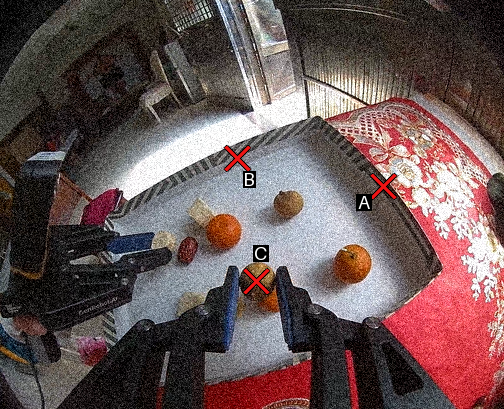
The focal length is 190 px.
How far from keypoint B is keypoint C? approximately 6.7 in
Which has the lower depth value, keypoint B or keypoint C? keypoint C
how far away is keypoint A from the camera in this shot approximately 6.1 in
